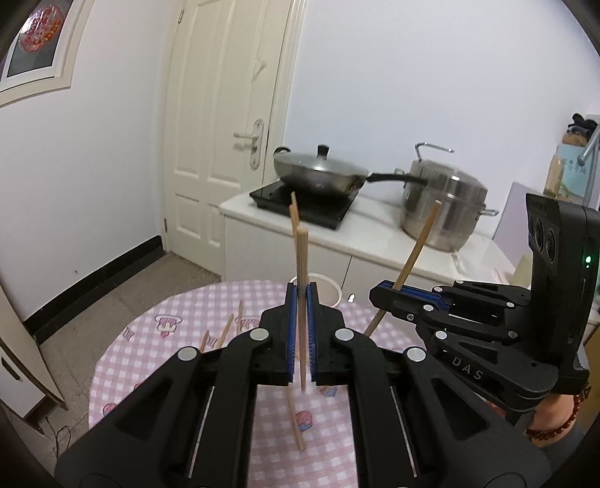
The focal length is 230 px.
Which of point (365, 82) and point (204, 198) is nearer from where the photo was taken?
point (365, 82)

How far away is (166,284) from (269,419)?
138.9cm

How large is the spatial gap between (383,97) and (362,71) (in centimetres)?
14.5

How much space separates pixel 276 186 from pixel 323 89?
0.497 metres

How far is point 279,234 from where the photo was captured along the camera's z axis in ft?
1.996

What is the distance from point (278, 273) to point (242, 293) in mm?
219

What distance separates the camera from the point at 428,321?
0.119 metres

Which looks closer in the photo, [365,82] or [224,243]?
[224,243]

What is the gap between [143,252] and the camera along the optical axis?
1482 mm

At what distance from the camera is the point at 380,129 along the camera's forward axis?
84.8 cm

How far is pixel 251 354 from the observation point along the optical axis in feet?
0.224

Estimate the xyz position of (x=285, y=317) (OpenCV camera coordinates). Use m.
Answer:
(-0.007, 0.035, 0.090)

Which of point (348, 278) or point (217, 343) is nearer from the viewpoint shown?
point (217, 343)

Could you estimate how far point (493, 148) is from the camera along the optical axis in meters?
0.688

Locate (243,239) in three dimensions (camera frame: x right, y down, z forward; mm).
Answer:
(-168, 22, 657)

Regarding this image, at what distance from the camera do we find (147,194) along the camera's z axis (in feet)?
4.591

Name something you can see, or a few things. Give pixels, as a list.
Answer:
- wooden chopstick (302, 270)

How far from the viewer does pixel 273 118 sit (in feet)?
3.216
